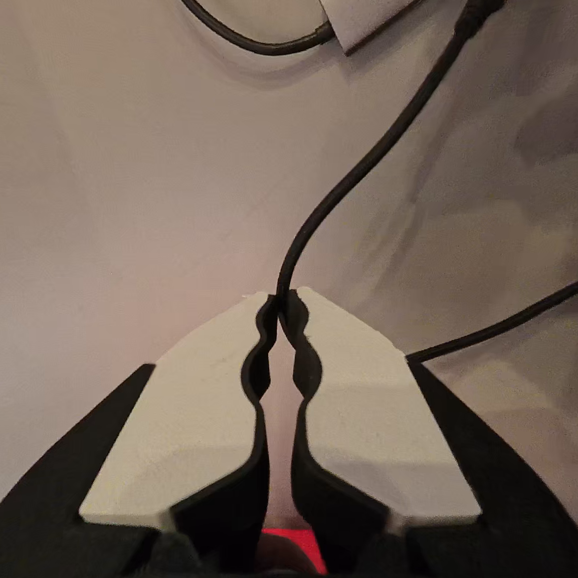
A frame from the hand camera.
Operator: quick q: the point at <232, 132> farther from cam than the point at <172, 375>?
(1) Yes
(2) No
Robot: (1)
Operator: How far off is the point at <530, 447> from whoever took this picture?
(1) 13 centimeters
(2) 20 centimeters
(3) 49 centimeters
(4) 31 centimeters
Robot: (2)
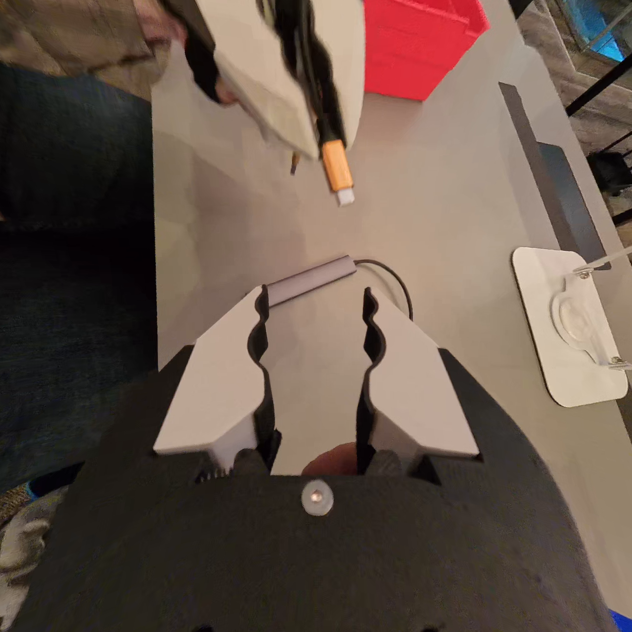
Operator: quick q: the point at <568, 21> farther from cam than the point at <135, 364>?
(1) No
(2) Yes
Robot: (2)
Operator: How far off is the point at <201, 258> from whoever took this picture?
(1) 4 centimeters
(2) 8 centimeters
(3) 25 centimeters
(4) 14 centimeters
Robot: (3)
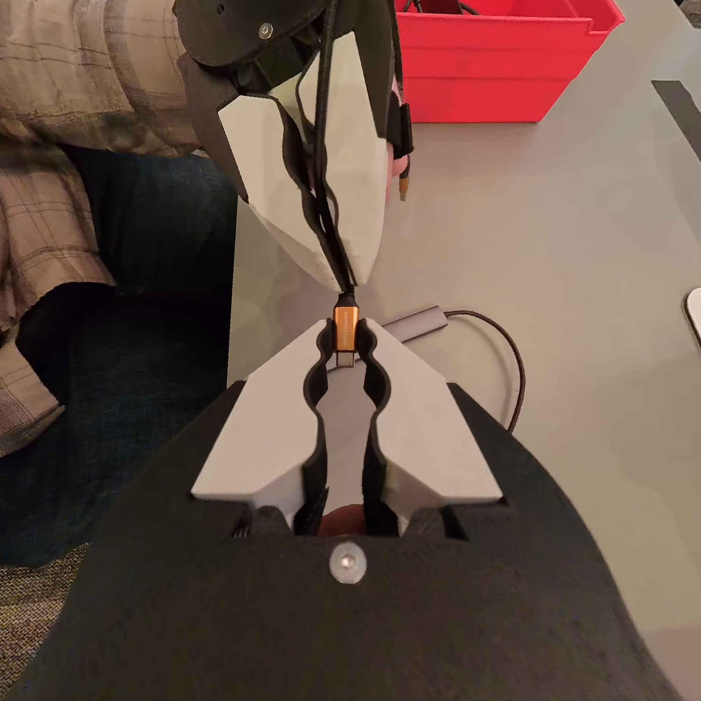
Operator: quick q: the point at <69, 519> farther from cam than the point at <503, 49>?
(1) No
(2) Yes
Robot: (1)
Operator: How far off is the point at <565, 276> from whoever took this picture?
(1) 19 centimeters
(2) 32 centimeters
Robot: (2)
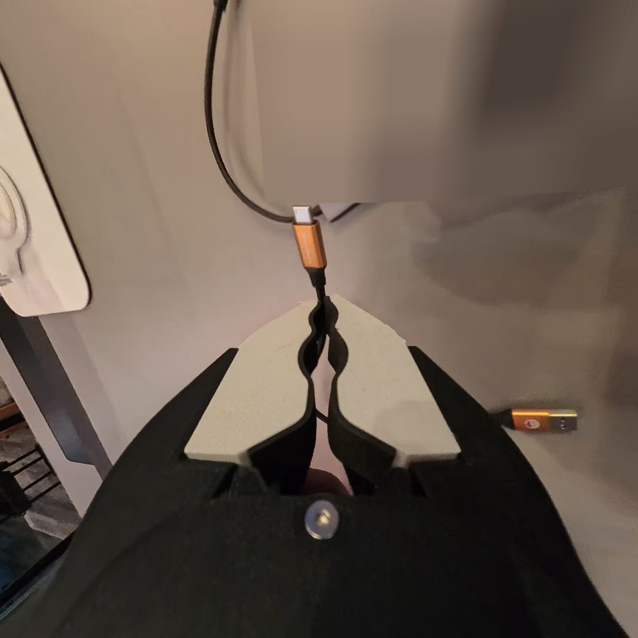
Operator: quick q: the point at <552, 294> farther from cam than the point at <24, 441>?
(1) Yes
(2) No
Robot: (2)
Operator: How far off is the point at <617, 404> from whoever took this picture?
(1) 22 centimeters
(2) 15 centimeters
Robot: (2)
